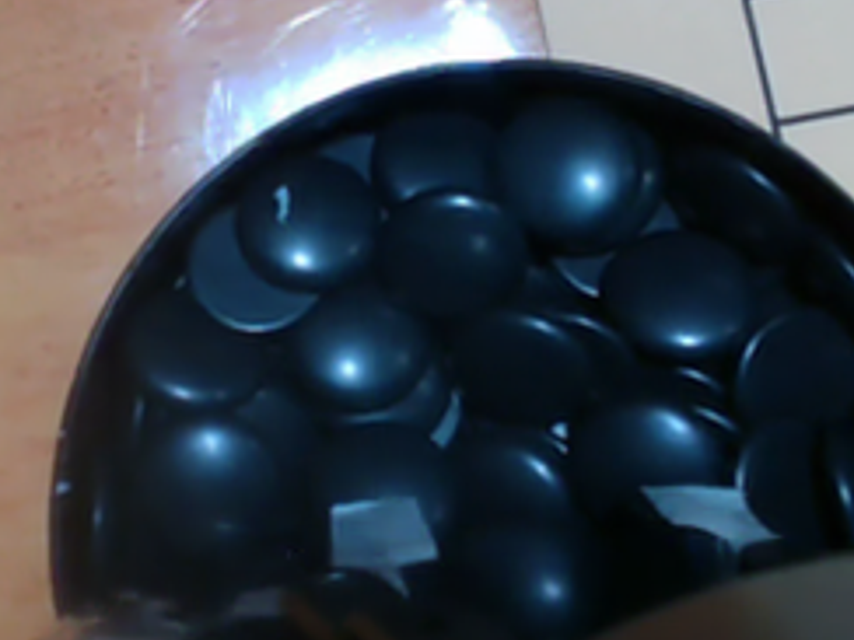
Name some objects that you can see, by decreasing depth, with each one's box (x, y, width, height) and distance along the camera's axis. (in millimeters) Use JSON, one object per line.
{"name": "black go stone", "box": [290, 287, 140, 126], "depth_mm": 233}
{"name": "black go stone", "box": [371, 112, 126, 94], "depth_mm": 233}
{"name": "black go stone", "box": [312, 423, 143, 109], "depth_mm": 232}
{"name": "black go stone", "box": [448, 423, 126, 102], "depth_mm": 232}
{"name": "black go stone", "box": [238, 157, 140, 133], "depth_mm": 232}
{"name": "black go stone", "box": [186, 206, 132, 126], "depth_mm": 232}
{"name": "black go stone", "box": [452, 308, 146, 119], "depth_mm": 232}
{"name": "black go stone", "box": [374, 192, 154, 126], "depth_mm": 231}
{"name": "black go stone", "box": [126, 290, 140, 119], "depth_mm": 231}
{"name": "black go stone", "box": [133, 416, 168, 140], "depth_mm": 231}
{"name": "black go stone", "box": [497, 98, 165, 157], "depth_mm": 230}
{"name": "black go stone", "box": [602, 231, 150, 133], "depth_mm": 229}
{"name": "black go stone", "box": [668, 147, 140, 115], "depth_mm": 228}
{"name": "black go stone", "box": [570, 399, 165, 115], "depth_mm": 228}

